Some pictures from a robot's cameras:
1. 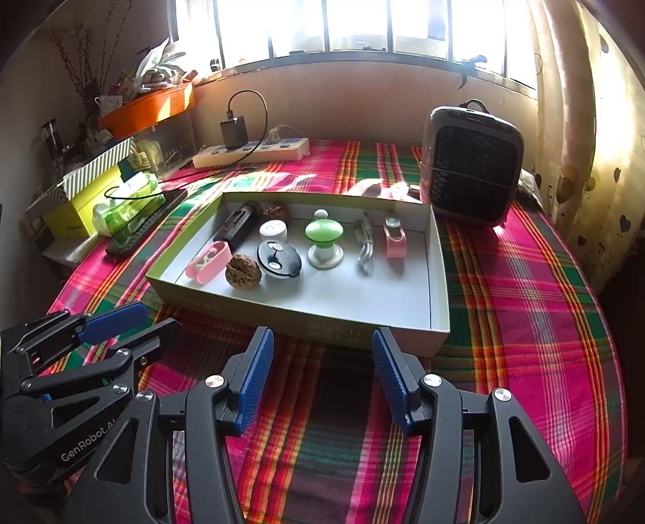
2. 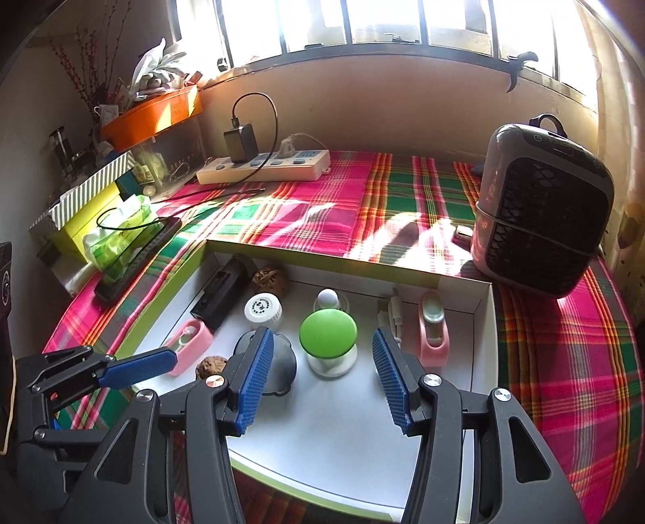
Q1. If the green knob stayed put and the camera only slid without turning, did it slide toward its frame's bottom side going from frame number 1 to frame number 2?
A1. no

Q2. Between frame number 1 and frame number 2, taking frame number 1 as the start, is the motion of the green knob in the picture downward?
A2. yes

